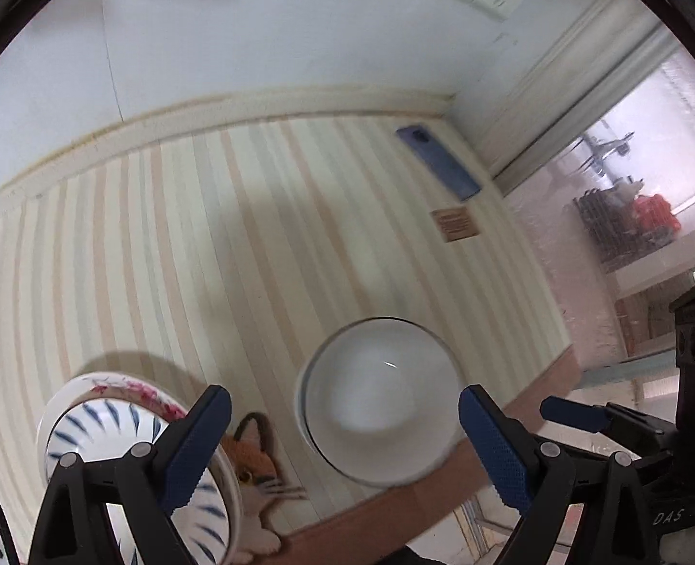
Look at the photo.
[request] Verify: point column 145, row 430 has smaller depth from the camera than point column 561, row 391. (yes/no)
[reply] Yes.
[request] Looking at this photo, is point column 273, row 492 farther from the camera than point column 423, row 312? (yes/no)
[reply] No.
[request] Do you think point column 236, row 226 or point column 376, row 71 is closer to the camera?
[reply] Point column 236, row 226.
[request] depth from camera for point column 244, row 329
[reply] 25.9 cm.
